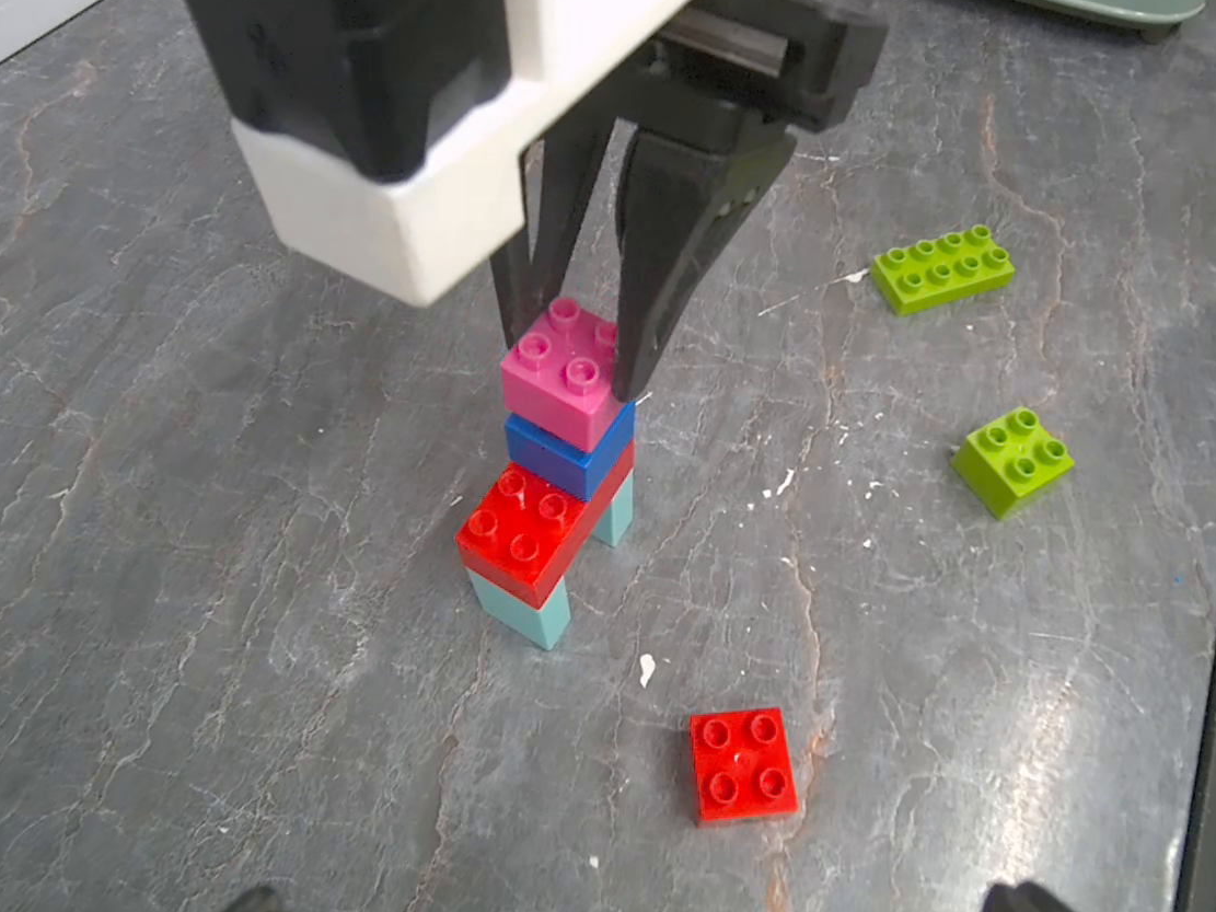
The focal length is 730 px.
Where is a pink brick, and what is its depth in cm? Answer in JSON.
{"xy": [560, 362], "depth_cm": 21.4}
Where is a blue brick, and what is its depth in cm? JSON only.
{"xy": [575, 468], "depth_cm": 22.9}
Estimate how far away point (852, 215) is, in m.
0.396
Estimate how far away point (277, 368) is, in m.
0.341
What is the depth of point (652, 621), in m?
0.286
